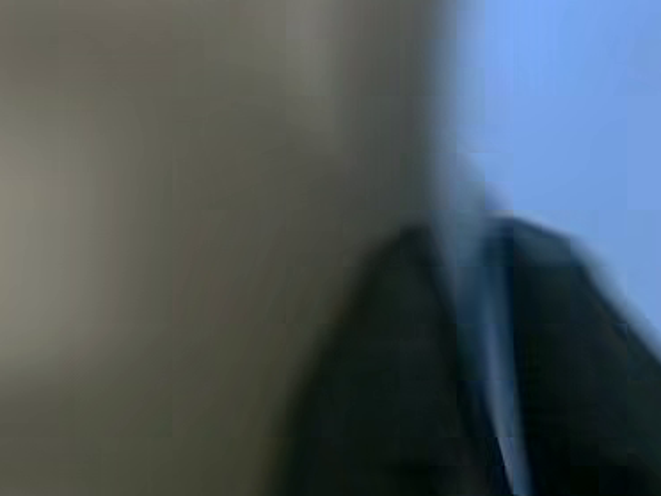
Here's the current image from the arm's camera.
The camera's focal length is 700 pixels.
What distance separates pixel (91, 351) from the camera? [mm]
Maybe 87 mm.
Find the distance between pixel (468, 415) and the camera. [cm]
I'd estimate 7.1 cm.
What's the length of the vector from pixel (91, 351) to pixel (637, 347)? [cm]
The distance is about 6.1 cm.
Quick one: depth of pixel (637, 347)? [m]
It's about 0.070 m away.
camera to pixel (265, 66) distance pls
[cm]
9.9 cm.
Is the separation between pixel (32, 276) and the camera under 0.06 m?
no
